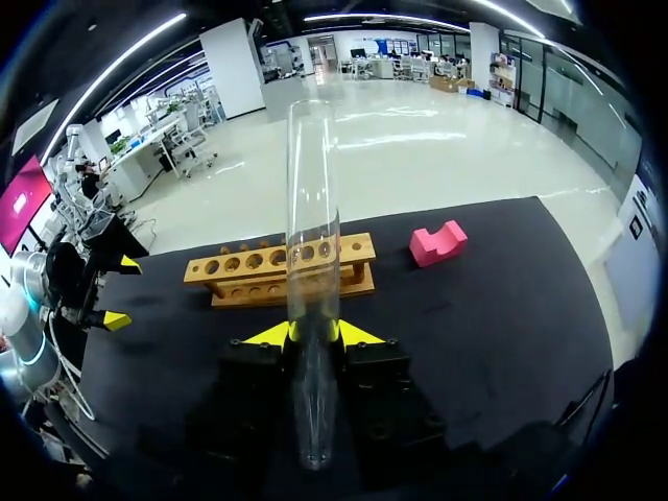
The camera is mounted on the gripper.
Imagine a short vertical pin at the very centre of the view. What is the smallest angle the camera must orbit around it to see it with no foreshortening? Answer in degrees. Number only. 51
